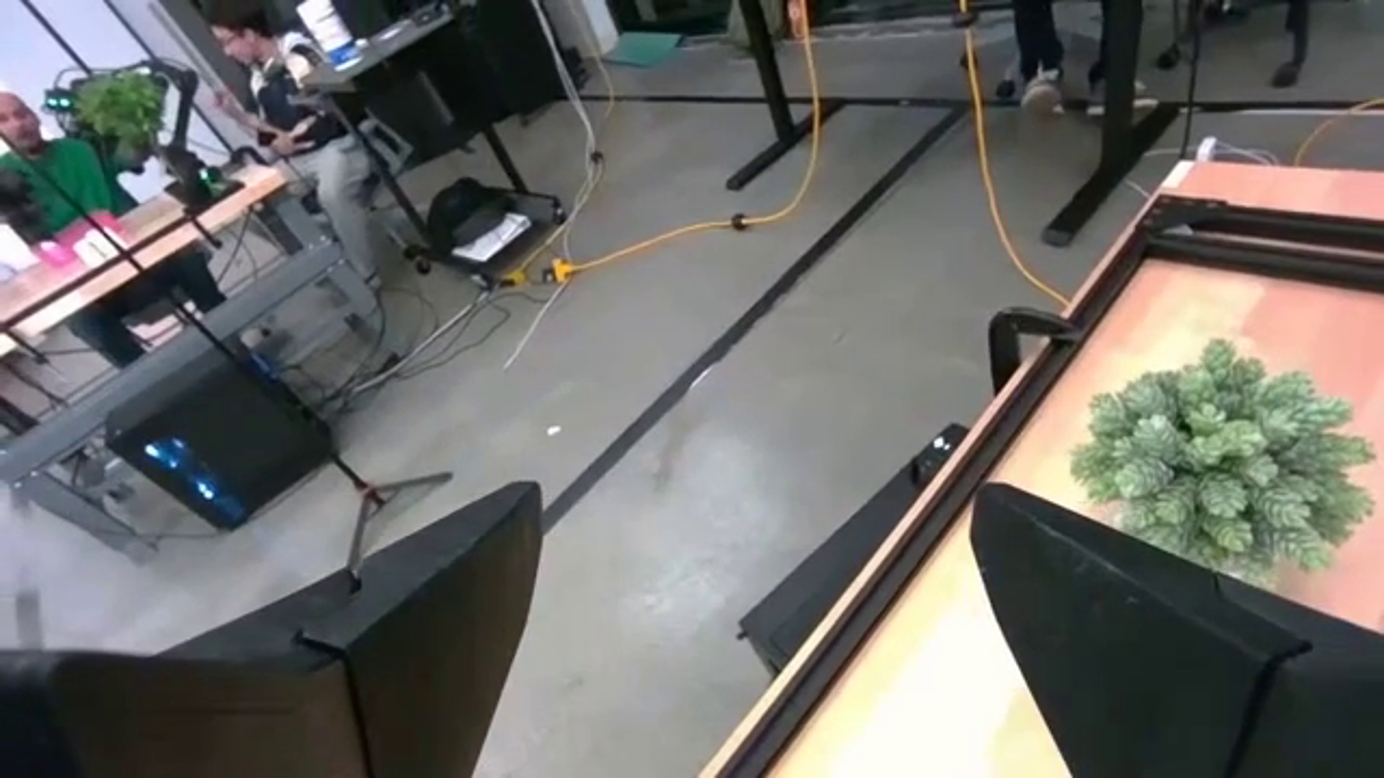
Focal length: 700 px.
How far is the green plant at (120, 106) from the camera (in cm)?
198.5
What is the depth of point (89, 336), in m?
2.155
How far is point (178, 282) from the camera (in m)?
2.274
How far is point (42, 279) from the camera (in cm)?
207.1
